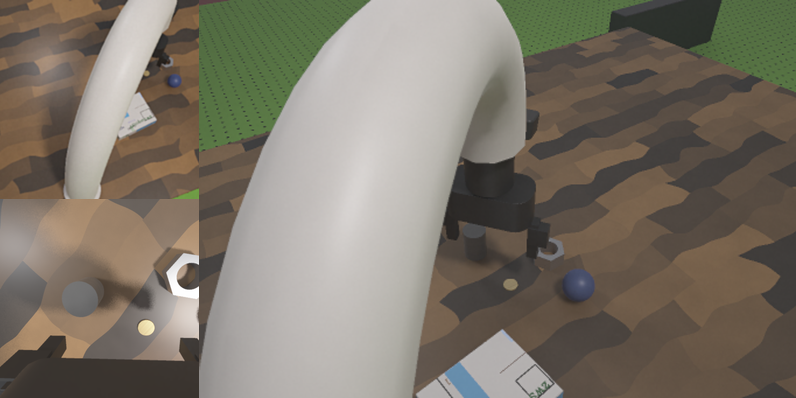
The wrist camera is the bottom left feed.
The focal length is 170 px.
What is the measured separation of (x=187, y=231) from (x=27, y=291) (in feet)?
0.592

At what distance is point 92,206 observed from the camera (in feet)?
0.555

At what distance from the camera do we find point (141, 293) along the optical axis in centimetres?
18.0

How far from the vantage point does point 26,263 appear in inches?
7.53

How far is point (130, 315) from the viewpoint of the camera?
0.187 m

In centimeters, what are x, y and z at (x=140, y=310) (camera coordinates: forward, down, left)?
(18.3, 1.3, -4.6)

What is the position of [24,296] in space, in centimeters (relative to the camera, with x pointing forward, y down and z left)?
(20.0, -0.2, 8.5)

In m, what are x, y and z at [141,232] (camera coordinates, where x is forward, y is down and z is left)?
(0.167, -0.066, -0.043)

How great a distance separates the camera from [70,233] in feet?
0.583

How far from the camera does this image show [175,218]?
0.160m

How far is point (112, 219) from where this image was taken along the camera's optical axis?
16.9 cm

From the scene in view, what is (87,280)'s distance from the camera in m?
0.154

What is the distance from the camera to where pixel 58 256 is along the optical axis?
0.605ft
